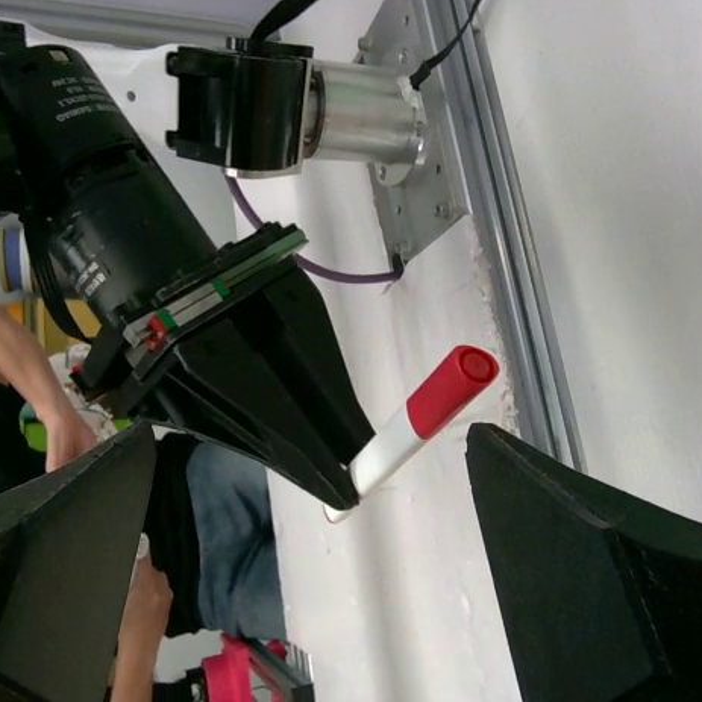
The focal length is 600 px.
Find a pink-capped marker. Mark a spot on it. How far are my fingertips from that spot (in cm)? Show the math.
Where the fingertips would meet: pixel (308, 436), depth ≈ 14.9 cm
Pink-capped marker: pixel (469, 369), depth ≈ 13.8 cm
Ahead = object depth - fingertip depth = 13.8 - 14.9 = -1.1 cm
Right of the fingertips ≈ 3.7 cm
Down from the fingertips ≈ -1.7 cm
Straight-line distance = √(ahead² + right² + down²) = √((-1.1)² + 3.7² + (-1.7)²) = 4.2 cm
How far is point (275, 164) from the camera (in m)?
0.38
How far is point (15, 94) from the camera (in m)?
0.22
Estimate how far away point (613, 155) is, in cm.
27.6
